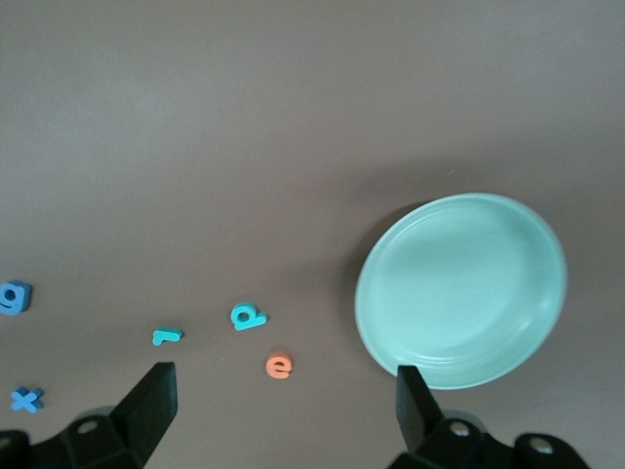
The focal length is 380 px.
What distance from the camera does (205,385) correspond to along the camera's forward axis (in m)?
0.396

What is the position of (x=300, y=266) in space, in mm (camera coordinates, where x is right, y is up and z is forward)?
(-14, -29, 365)

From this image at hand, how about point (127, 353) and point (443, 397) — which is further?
point (443, 397)

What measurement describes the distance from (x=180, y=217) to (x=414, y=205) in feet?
0.715

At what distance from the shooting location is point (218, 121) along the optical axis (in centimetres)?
32.7

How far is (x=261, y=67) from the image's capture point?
31.7 centimetres

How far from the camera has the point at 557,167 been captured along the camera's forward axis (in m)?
0.348

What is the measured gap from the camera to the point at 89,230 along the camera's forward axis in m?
0.348

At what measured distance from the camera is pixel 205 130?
1.078 feet

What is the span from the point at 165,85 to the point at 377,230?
0.741 ft

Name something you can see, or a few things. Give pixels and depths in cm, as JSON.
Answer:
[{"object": "green plate", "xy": [460, 289], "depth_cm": 37.5}]

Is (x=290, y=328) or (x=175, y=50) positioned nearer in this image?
(x=175, y=50)

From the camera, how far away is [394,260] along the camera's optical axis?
0.364m

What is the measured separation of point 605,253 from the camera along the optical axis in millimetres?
371

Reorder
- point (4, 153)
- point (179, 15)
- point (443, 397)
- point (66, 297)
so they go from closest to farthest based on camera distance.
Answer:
point (179, 15) → point (4, 153) → point (66, 297) → point (443, 397)

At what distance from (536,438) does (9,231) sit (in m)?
0.425

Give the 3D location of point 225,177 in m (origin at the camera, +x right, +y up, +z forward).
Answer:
(-0.081, 0.053, 0.340)

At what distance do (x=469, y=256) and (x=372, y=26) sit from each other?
8.88 inches
